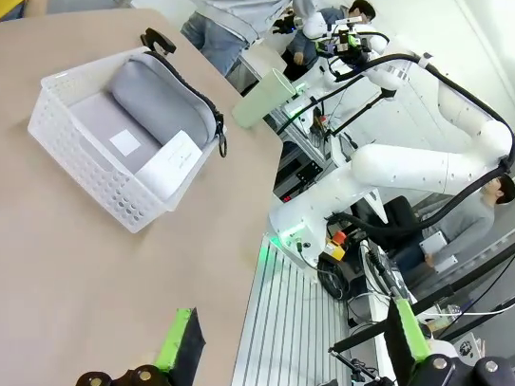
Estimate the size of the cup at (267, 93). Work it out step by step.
Physical size ≈ 17.5 cm
Opposite edges: (235, 120), (286, 79)
Size in pixels = √((286 - 235)² + (120 - 79)²) = 65 px
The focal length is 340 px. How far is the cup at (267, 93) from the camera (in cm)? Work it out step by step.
Distance = focal length × physical size / size in pixels = 340 × 17.5 / 65 = 91.5 cm
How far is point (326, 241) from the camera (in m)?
1.10
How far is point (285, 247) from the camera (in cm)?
98.3
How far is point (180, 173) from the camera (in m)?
0.41
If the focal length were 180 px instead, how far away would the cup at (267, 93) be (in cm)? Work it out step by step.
Distance = focal length × physical size / size in pixels = 180 × 17.5 / 65 = 48.5 cm
